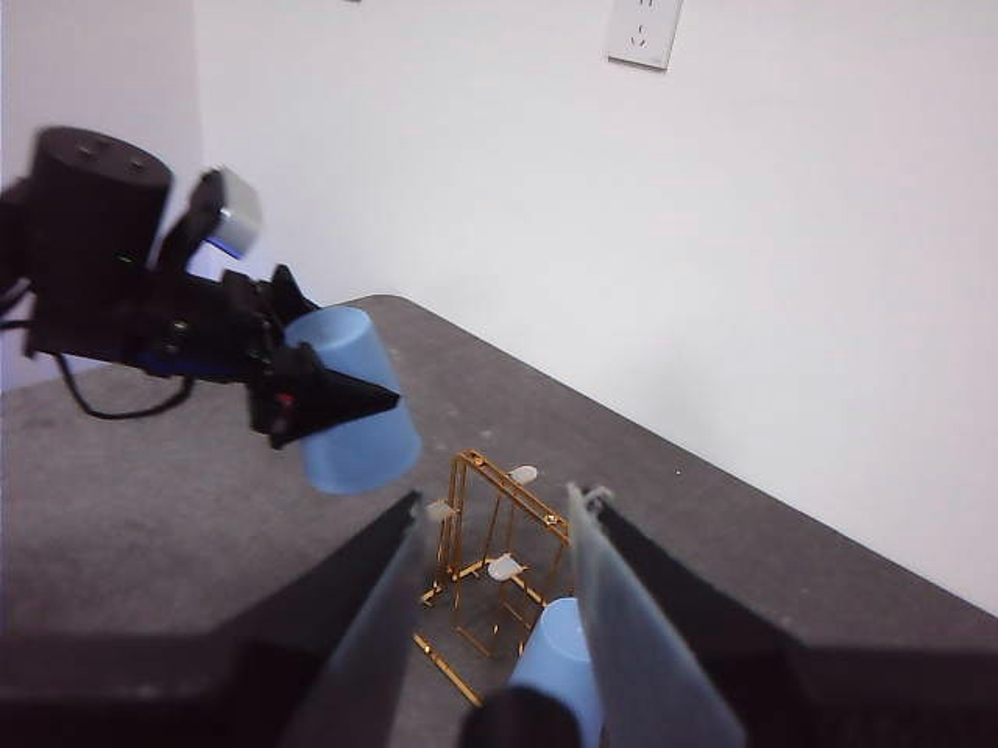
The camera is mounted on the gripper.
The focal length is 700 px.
<question>L/R offset to the cup near <359, 455> from the tips, in metres? No need to be exact.</question>
<answer>left: 0.10</answer>
<question>Along the approach direction, how far must the gripper still advance to reach the cup near <359, 455>, in metres? No need to be exact. Digits only.</question>
<answer>0.28</answer>
